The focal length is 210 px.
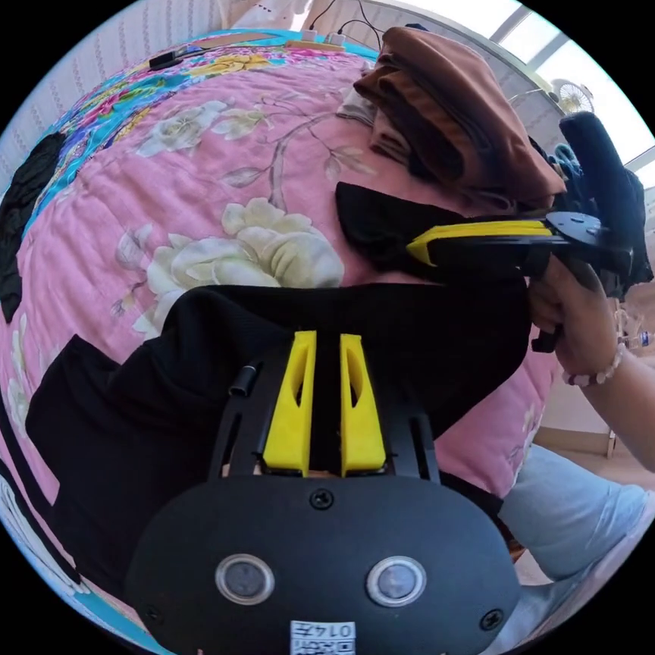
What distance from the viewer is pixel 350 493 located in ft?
0.15

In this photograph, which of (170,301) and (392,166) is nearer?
(170,301)

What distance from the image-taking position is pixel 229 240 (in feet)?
0.61

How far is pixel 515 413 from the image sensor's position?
22.1 cm

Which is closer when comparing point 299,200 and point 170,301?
point 170,301

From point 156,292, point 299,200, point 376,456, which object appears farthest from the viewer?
point 299,200

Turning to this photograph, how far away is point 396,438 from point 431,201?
0.30 meters

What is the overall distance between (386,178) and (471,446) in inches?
13.93

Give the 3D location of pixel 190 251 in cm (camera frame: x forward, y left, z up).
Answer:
(17.4, 13.2, 7.4)

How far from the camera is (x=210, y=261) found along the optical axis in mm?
178

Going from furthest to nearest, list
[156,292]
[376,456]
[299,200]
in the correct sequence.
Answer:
[299,200], [156,292], [376,456]

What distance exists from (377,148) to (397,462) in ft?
1.14

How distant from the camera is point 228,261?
18.2cm

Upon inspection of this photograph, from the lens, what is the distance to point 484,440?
0.669ft

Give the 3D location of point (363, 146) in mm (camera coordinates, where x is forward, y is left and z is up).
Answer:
(230, -48, 249)

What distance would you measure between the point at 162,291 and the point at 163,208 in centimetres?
9.6

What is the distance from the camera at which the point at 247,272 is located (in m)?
0.18

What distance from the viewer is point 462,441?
200mm

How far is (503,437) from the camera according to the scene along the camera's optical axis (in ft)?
0.69

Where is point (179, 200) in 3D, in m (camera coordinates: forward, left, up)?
(0.171, 0.158, 0.135)

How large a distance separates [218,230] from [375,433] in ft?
0.71

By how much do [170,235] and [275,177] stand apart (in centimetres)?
12.6

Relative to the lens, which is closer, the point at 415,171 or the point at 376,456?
the point at 376,456
